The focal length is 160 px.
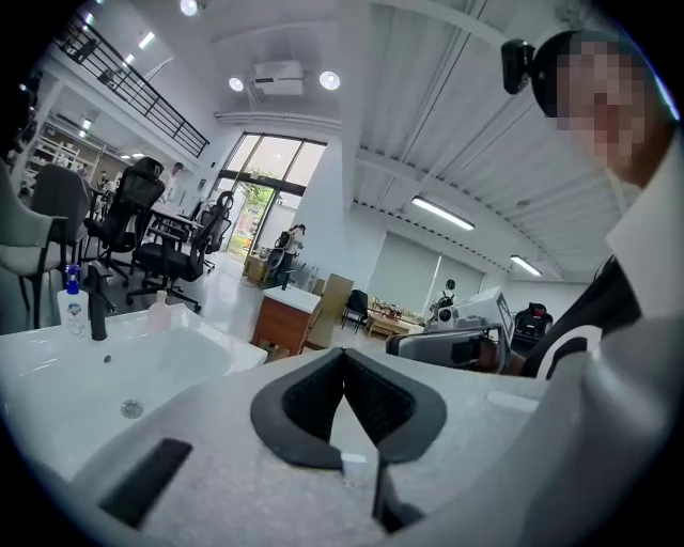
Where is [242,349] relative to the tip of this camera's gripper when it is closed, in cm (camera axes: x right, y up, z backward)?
(-32.5, -20.2, -32.3)

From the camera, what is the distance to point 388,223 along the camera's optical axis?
4.10m

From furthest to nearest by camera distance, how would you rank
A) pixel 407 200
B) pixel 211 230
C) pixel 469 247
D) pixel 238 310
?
pixel 469 247 > pixel 407 200 > pixel 238 310 > pixel 211 230

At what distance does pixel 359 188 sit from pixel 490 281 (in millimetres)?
4892

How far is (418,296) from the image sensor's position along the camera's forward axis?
13.601ft

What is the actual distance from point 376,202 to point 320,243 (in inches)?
68.37

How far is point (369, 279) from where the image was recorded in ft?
13.50

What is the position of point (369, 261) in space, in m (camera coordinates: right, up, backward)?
(0.697, 0.221, -4.127)

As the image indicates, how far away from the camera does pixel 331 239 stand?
4.11 metres

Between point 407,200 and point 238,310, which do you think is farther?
point 407,200

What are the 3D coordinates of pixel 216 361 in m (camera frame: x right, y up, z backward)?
(-0.338, -0.248, -0.334)

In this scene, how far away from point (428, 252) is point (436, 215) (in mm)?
1298

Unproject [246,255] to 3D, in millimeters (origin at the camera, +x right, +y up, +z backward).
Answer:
(-2960, 428, -4553)

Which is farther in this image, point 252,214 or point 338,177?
point 252,214

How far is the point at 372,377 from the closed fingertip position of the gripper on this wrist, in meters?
0.04

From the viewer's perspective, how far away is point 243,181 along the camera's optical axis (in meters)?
4.42

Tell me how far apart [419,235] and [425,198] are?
4.969 feet

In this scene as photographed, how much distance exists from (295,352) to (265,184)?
5.09 metres

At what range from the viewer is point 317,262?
4.10 metres

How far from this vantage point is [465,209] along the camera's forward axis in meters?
2.08

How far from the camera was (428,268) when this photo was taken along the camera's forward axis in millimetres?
4162

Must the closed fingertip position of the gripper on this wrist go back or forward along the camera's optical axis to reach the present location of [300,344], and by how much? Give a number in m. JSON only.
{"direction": "forward", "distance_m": 1.094}

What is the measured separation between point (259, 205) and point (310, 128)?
116.15 inches

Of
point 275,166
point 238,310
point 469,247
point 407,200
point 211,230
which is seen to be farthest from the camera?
point 275,166

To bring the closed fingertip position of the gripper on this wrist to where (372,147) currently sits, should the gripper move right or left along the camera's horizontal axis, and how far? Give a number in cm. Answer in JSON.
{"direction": "right", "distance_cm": 42.6}

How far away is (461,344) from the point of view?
11.8 centimetres
